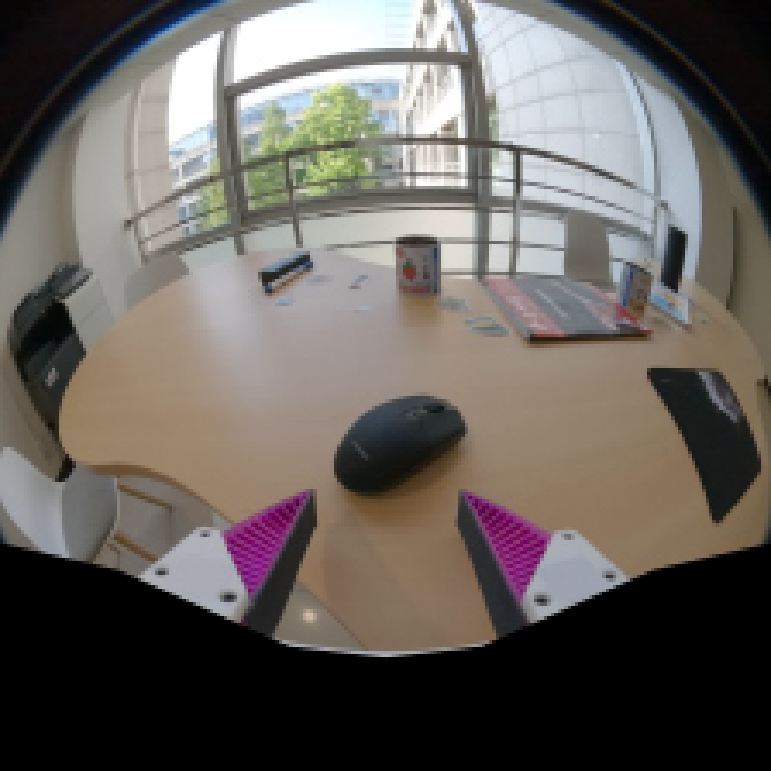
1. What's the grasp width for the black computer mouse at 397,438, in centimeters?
Somewhere near 6.0 cm.
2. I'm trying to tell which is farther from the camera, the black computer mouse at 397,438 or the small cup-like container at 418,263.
The small cup-like container.
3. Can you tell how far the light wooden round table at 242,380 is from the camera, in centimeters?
Roughly 33.1 cm.
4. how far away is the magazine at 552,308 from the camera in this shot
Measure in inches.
Around 16.0 in.
